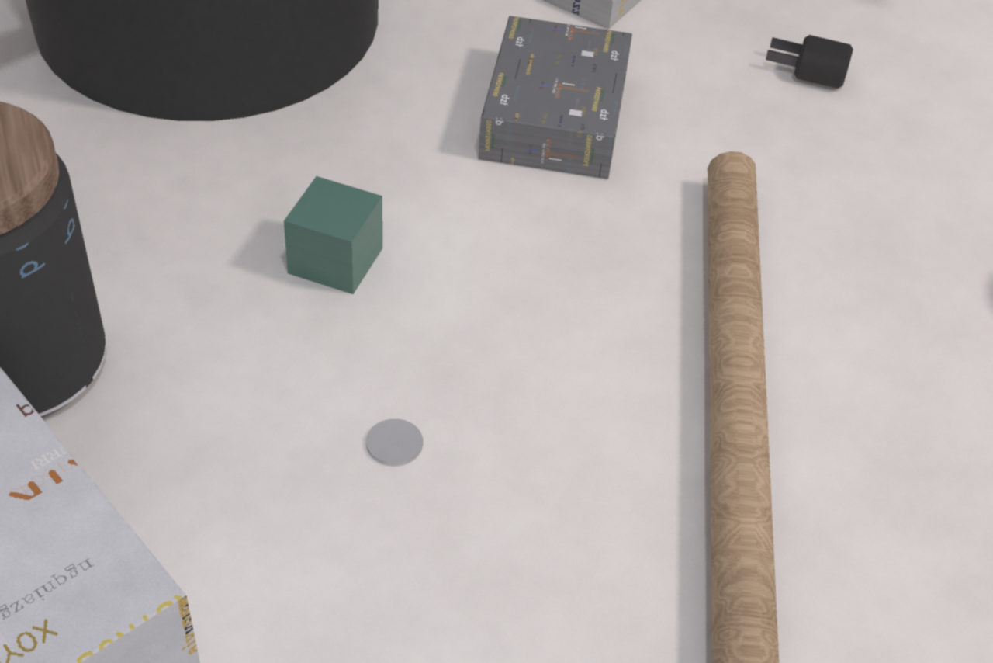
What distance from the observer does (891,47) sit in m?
0.812

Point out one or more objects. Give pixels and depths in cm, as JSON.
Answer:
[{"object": "box", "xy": [555, 97], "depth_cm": 71.5}, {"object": "cube", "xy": [333, 234], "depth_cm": 62.9}]

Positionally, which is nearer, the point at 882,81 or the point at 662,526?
the point at 662,526

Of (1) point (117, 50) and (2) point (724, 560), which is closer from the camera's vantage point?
(2) point (724, 560)

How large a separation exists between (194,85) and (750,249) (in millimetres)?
295

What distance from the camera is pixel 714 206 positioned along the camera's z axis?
67.9 centimetres

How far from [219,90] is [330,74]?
6.4 cm

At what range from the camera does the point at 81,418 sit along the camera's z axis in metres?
0.593

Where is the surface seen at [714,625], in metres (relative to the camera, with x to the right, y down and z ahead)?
(0.083, 0.111, 0.524)

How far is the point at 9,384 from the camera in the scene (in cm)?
53.0

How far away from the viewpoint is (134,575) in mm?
476

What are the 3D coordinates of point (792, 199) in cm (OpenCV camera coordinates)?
(15.3, -6.8, 71.5)

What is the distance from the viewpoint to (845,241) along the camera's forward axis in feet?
2.284

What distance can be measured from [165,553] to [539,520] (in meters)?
0.151

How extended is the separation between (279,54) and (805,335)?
0.993ft

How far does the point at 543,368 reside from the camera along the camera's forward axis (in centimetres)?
62.7

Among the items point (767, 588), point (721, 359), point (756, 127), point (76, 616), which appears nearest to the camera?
point (76, 616)

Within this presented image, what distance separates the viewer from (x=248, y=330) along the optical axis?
633mm
